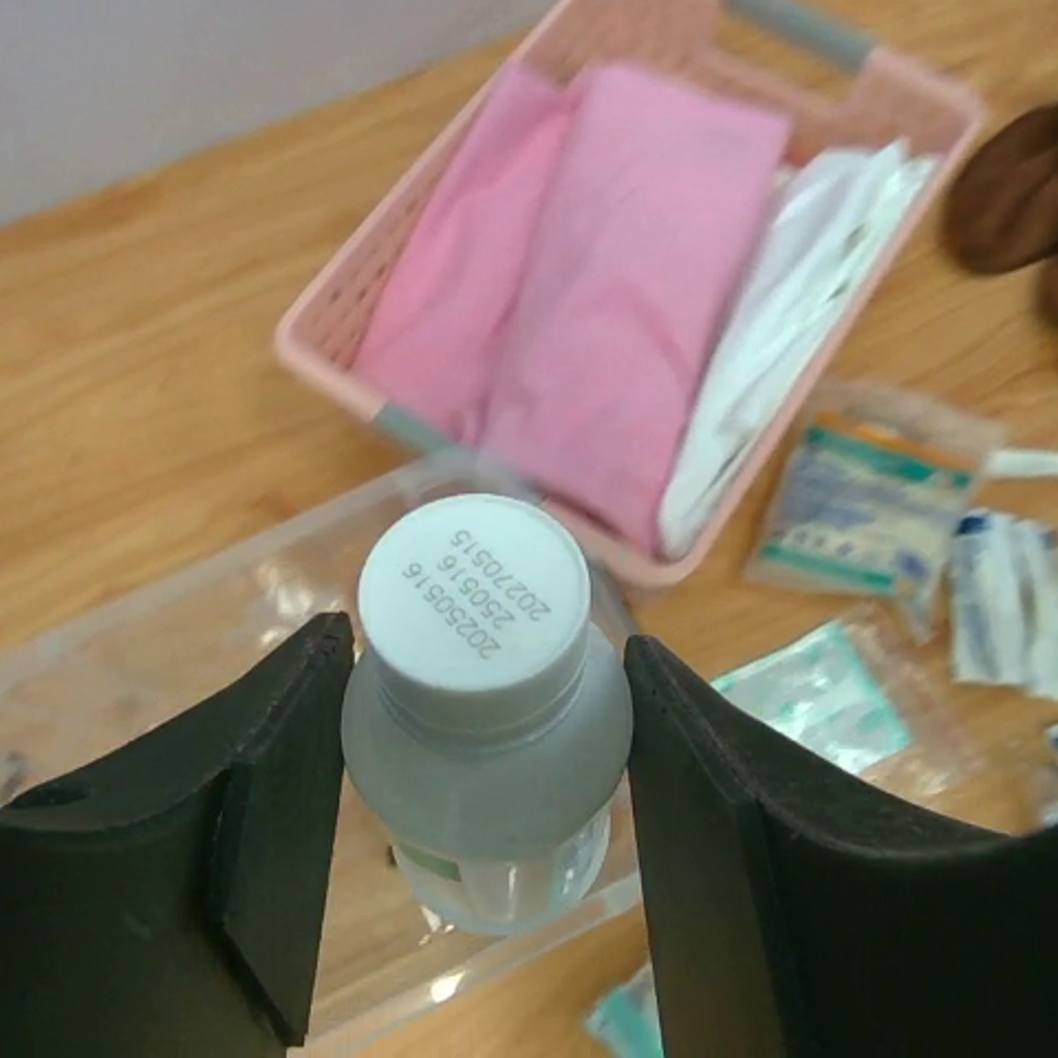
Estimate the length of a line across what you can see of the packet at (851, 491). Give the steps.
Physical size ~ 8.0 cm
Edges: (786, 467), (954, 529)
Size in the image = sqrt((954 - 786)**2 + (529 - 467)**2) = 179 px
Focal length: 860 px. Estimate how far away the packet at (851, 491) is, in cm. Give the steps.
Distance = focal length * physical size / size in the image = 860 * 8.0 / 179 = 38.4 cm
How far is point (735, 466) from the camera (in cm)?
35.5
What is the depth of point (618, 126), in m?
0.410
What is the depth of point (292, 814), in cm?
9.6
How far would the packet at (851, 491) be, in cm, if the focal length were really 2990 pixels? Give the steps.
Distance = focal length * physical size / size in the image = 2990 * 8.0 / 179 = 133.6 cm
